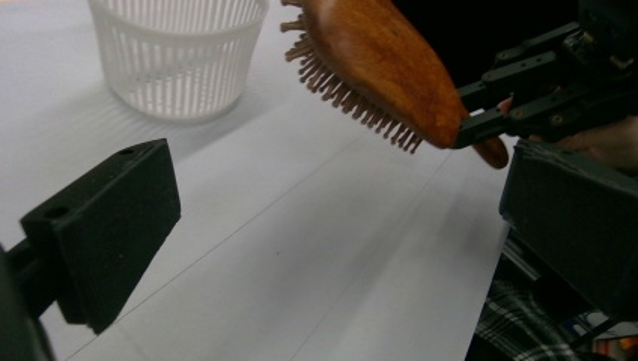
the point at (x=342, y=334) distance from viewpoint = 237 millimeters
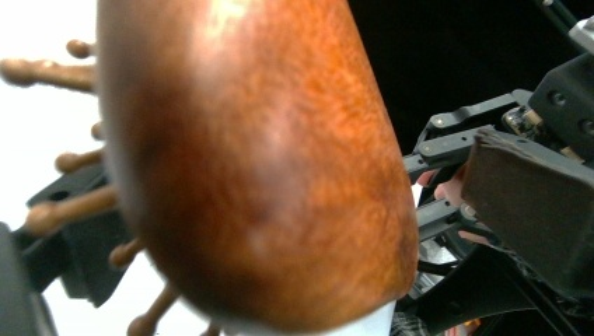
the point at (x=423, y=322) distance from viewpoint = 344 millimeters
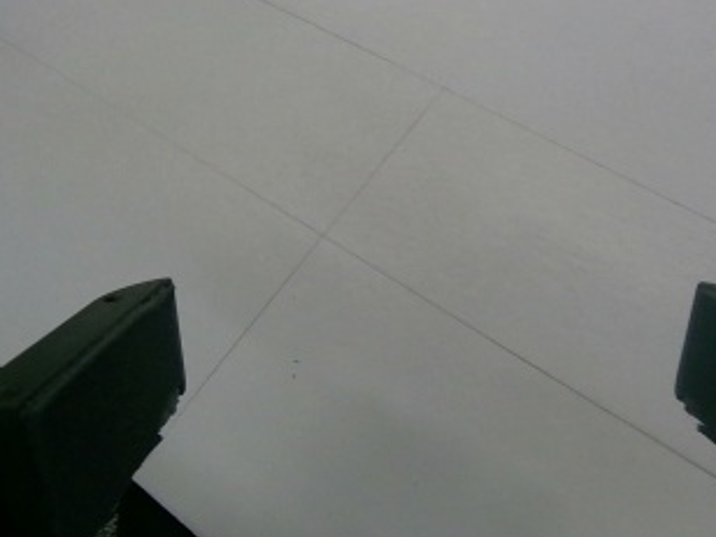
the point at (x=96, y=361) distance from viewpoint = 67 millimeters
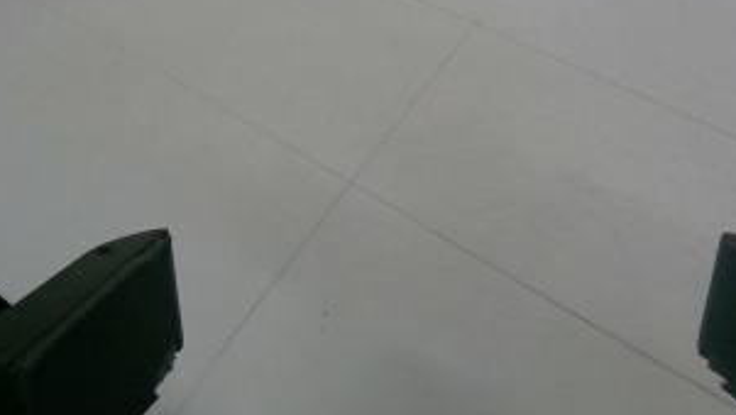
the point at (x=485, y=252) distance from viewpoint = 189 millimeters
